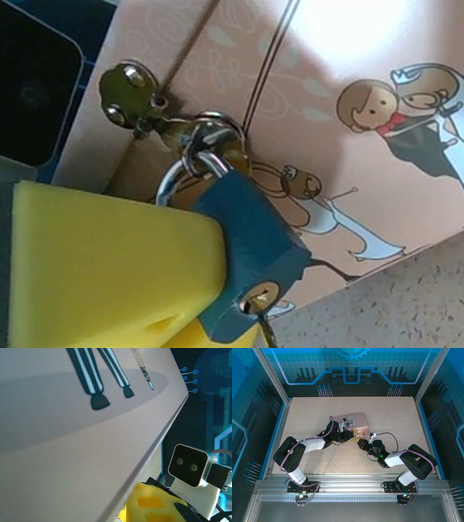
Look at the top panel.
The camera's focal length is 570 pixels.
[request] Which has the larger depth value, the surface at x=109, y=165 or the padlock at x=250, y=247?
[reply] surface at x=109, y=165
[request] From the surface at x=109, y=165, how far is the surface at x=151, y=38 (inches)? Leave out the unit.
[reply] 1.7
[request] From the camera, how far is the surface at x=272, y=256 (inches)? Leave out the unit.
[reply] 3.9
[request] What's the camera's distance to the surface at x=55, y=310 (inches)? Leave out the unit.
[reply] 3.7
